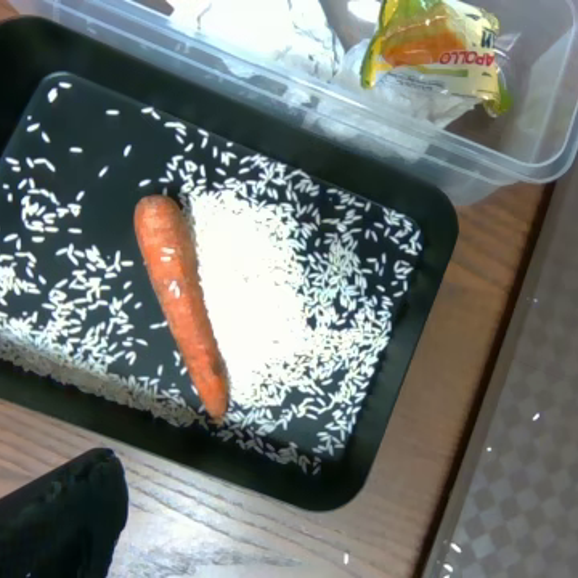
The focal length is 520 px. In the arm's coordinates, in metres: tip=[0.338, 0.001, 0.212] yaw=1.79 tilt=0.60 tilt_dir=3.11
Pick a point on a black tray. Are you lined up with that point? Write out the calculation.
Black tray: pixel (29, 48)
Where the gripper would land if it went straight down: (301, 390)
Error right in the image ~ -0.155 m
Error up in the image ~ 0.189 m
Image right, in the arm's axes = (cos(yaw), sin(yaw)) = (cos(1.79), sin(1.79)) = (-0.217, 0.976)
Image up, in the arm's axes = (-sin(yaw), cos(yaw)) = (-0.976, -0.217)
Move = error right * image right + error up * image up = -0.155 * (-0.217, 0.976) + 0.189 * (-0.976, -0.217) = (-0.151, -0.192) m
Goal = tip + move = (0.338, 0.001) + (-0.151, -0.192) = (0.187, -0.191) m
Distance to move = sqrt((-0.151)**2 + (-0.192)**2) = 0.244 m
Lined up (within 0.02 m)? 0.244 >= 0.02, so no
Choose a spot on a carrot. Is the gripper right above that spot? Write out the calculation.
Carrot: pixel (164, 241)
Where the gripper would land if it went straight down: (301, 390)
Error right in the image ~ -0.076 m
Error up in the image ~ 0.081 m
Image right, in the arm's axes = (cos(yaw), sin(yaw)) = (cos(1.79), sin(1.79)) = (-0.217, 0.976)
Image up, in the arm's axes = (-sin(yaw), cos(yaw)) = (-0.976, -0.217)
Move = error right * image right + error up * image up = -0.076 * (-0.217, 0.976) + 0.081 * (-0.976, -0.217) = (-0.063, -0.092) m
Goal = tip + move = (0.338, 0.001) + (-0.063, -0.092) = (0.275, -0.091) m
Distance to move = sqrt((-0.063)**2 + (-0.092)**2) = 0.112 m
Lined up (within 0.02 m)? 0.112 >= 0.02, so no
